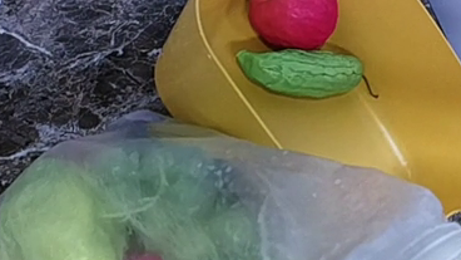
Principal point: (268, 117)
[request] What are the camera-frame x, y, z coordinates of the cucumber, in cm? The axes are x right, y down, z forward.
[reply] (2.7, -3.8, 35.9)
